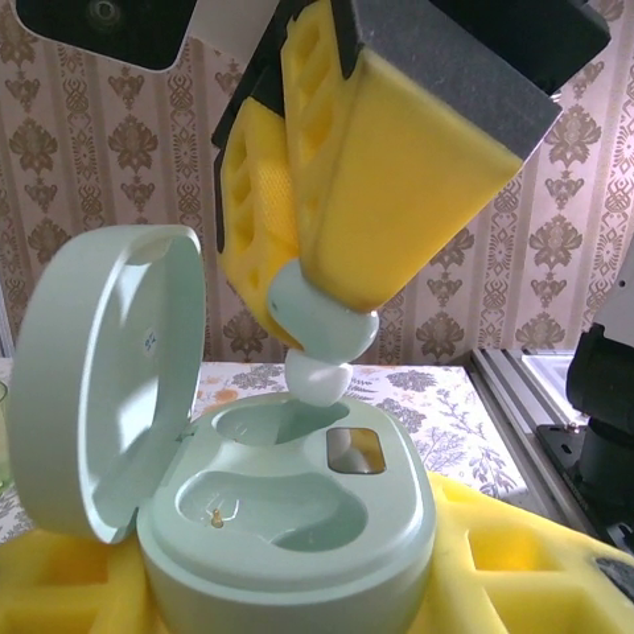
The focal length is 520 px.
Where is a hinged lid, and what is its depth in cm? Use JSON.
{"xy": [110, 346], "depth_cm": 7.7}
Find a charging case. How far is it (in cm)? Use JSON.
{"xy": [280, 514], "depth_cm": 7.0}
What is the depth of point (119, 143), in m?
0.689
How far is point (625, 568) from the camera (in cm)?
6.0
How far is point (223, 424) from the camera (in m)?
0.093
